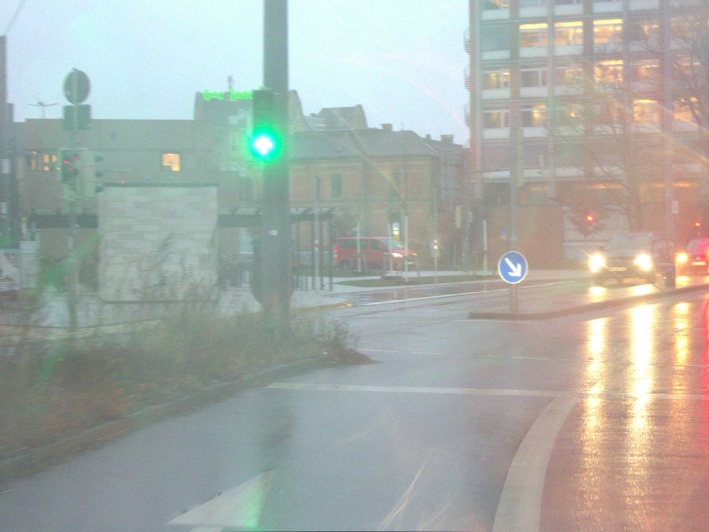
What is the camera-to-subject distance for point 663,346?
2780cm

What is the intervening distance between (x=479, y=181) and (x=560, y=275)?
2302mm

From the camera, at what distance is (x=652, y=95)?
1096 inches

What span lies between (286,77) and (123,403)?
7286 millimetres

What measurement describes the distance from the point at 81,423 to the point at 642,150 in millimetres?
18857

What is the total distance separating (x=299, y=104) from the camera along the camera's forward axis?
18.5 meters

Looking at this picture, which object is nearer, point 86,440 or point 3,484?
point 3,484

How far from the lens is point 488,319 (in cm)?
2842

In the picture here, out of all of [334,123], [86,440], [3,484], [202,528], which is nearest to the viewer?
[202,528]

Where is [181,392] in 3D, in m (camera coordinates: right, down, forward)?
(-1.51, 1.10, 13.27)

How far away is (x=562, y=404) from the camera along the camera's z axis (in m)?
28.2

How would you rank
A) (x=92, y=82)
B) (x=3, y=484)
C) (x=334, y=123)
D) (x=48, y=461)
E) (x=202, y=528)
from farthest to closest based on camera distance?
(x=334, y=123) → (x=92, y=82) → (x=48, y=461) → (x=3, y=484) → (x=202, y=528)

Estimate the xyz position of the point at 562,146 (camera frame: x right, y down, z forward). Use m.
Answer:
(3.85, -2.18, 28.13)

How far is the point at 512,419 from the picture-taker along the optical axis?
92.9 ft

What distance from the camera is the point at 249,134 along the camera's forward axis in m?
18.0

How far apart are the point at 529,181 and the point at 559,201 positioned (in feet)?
2.18

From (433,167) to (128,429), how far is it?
17455 mm

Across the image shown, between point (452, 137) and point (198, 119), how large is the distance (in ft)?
155

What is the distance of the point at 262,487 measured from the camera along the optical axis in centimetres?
930

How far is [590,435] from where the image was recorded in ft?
91.7

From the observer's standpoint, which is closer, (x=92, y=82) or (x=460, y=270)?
(x=92, y=82)

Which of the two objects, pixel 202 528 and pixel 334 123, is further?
pixel 334 123

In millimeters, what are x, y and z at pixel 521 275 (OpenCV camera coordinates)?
(3118, 181, 28349)
